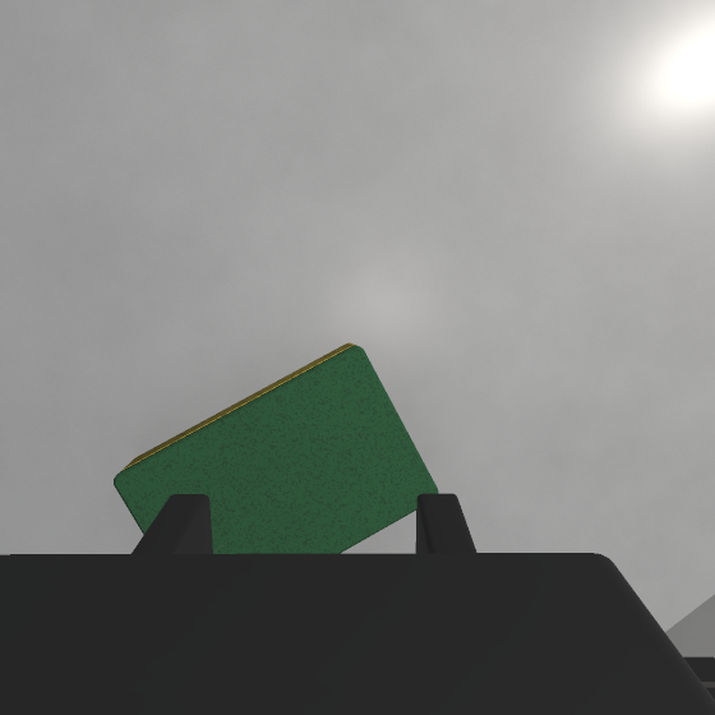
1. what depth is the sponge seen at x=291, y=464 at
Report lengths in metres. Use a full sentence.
The sponge seen at x=291, y=464 lies at roughly 0.226m from the camera.
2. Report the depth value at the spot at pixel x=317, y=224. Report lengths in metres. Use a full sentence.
The spot at pixel x=317, y=224 appears at a camera distance of 0.251m.
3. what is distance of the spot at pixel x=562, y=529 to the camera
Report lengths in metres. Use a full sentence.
Measured from the camera, the spot at pixel x=562, y=529 is 0.272m away.
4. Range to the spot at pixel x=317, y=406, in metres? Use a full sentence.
In camera coordinates, the spot at pixel x=317, y=406 has a depth of 0.226m.
